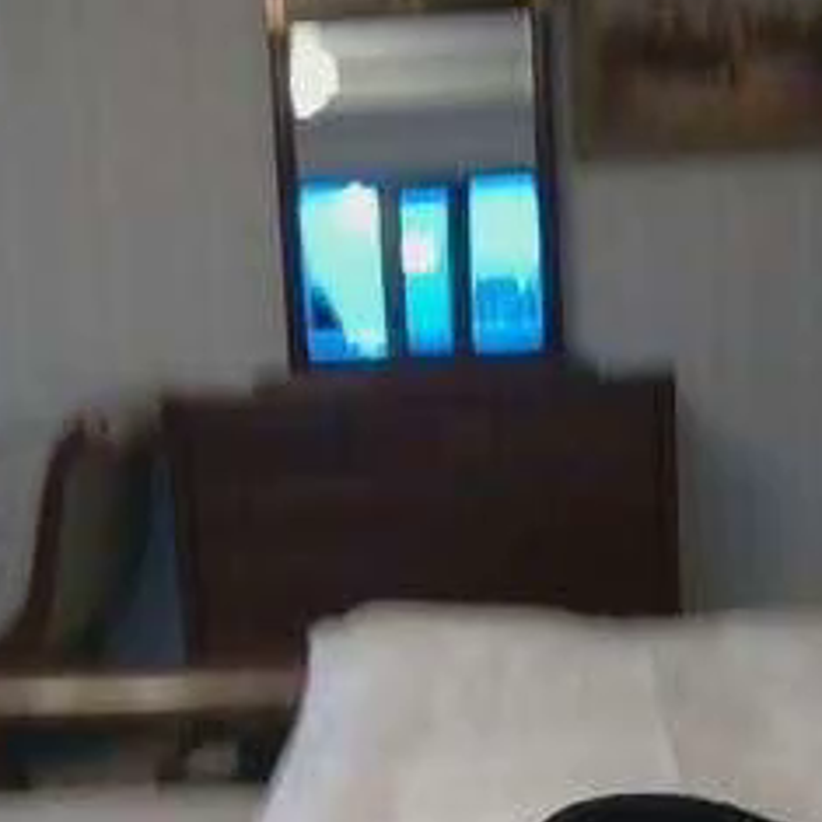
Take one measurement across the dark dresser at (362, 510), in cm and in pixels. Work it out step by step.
Actual size ≈ 113.2 cm
Edge pixels: (174, 531), (675, 477)
Size in the image = √((675 - 174)² + (531 - 477)²) = 504 px
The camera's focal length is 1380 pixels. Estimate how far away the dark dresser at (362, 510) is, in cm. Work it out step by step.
Depth = focal length × actual size / size in the image = 1380 × 113.2 / 504 = 310.0 cm
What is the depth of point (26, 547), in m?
2.92
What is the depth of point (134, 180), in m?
3.45
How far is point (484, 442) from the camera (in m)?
3.06
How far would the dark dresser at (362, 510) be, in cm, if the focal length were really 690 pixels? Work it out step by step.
Depth = focal length × actual size / size in the image = 690 × 113.2 / 504 = 155.0 cm
